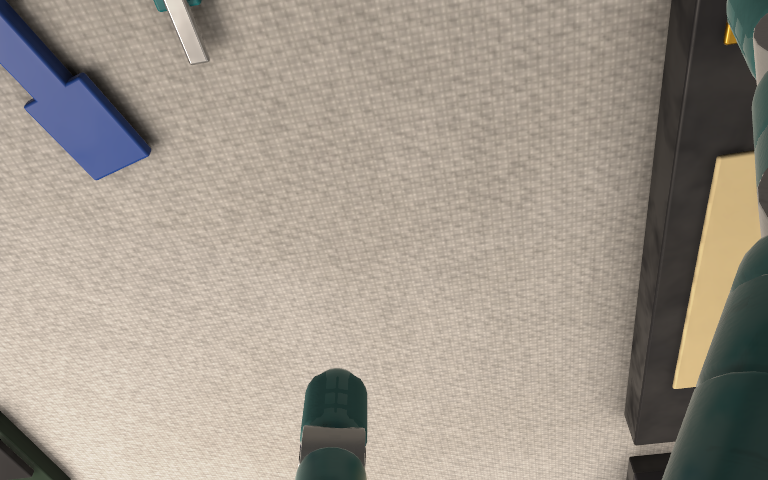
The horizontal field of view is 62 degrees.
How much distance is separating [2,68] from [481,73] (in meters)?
0.28

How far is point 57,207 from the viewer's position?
1.427 feet

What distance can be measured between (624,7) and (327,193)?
0.687 feet

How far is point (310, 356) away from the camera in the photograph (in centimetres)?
54.6

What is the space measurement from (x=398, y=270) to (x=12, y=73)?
27.4 centimetres

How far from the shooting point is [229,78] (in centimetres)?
37.2

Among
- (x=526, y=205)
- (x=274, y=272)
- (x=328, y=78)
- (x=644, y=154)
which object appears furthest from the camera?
(x=274, y=272)

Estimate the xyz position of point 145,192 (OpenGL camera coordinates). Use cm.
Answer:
(-15.9, 3.2, -42.7)

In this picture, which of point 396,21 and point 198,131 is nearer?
point 396,21

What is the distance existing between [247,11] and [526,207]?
0.719ft

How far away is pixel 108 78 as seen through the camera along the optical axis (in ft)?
1.22

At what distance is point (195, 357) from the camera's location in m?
0.55

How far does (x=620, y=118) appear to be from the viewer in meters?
0.39

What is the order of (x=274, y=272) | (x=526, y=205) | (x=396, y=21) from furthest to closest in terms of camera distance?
(x=274, y=272) → (x=526, y=205) → (x=396, y=21)

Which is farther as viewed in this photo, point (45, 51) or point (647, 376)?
point (647, 376)

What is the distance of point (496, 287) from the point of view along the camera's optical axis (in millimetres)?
491

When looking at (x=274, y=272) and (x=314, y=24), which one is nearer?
(x=314, y=24)

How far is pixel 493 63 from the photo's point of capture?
1.206 feet

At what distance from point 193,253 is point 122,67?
146 mm

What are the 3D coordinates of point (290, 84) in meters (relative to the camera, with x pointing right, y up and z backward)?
(-0.055, 0.091, -0.375)

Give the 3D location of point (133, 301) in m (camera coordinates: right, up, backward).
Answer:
(-0.194, -0.048, -0.498)

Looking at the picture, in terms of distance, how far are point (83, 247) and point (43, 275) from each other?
48mm

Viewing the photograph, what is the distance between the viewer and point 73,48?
0.36m
